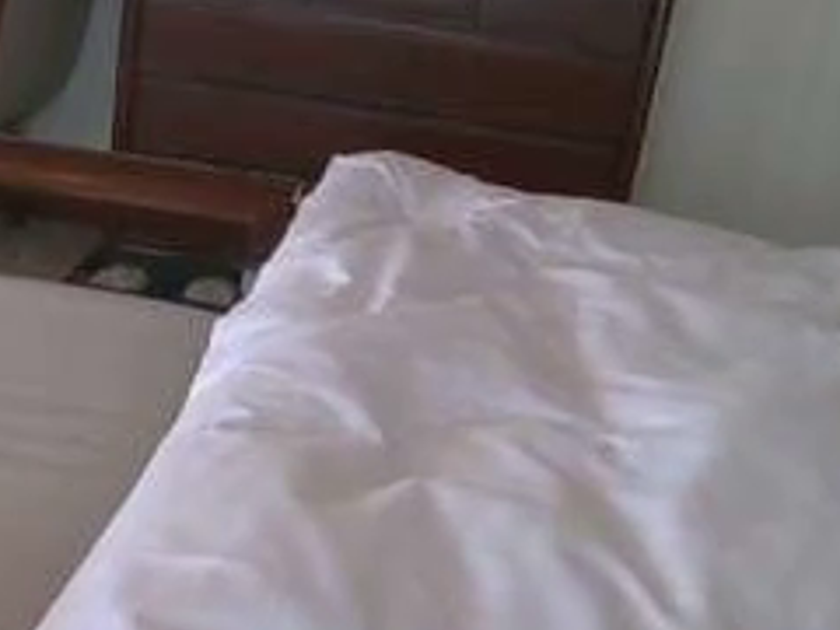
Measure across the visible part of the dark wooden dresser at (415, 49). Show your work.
Actual span ≈ 112.0 cm
Edge pixels: (129, 7), (651, 85)
Span in pixels = √((651 - 129)² + (85 - 7)²) = 528 px
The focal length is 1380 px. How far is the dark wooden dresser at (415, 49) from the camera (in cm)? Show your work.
Distance = focal length × actual span / span in pixels = 1380 × 112.0 / 528 = 292.7 cm
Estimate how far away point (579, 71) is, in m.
2.899
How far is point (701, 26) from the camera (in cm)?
327.9
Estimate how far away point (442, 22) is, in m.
2.892
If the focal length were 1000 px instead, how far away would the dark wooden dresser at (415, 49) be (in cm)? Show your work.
Distance = focal length × actual span / span in pixels = 1000 × 112.0 / 528 = 212.1 cm
